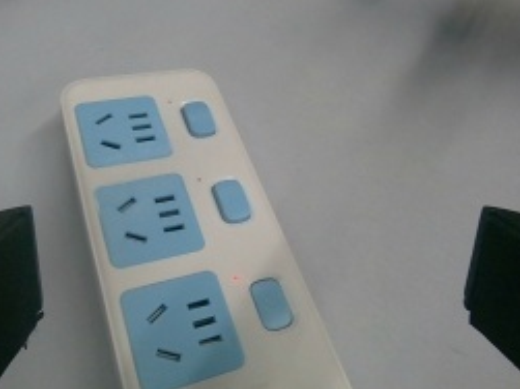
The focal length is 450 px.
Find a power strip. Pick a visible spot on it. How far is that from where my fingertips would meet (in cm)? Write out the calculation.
Where the fingertips would meet: pixel (249, 222), depth: about 11.4 cm
Power strip: pixel (235, 375), depth: about 14.1 cm
Ahead = object depth - fingertip depth = 14.1 - 11.4 = 2.7 cm
Right of the fingertips: about -0.2 cm
Down from the fingertips: about 5.0 cm
Straight-line distance = sqrt(ahead^2 + right^2 + down^2) = sqrt(2.7^2 + (-0.2)^2 + 5.0^2) = 5.7 cm
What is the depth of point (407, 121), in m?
0.26
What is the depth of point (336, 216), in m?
0.22
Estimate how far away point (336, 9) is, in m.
0.31
